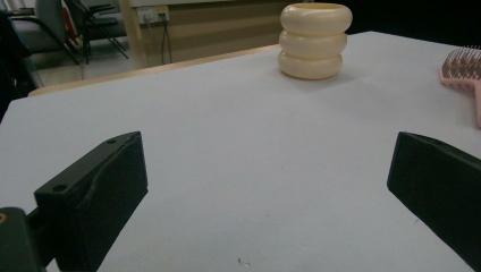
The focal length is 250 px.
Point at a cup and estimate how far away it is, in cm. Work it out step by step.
Position in the image: (314, 40)
Endpoints: (279, 39), (346, 42)
Apparent size = sqrt((346 - 279)^2 + (42 - 39)^2) = 67 px
Actual size ≈ 9.8 cm
Depth = focal length * actual size / apparent size = 250 * 9.8 / 67 = 36.6 cm
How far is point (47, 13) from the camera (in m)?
2.579
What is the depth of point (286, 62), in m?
0.384
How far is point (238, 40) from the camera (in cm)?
170.7
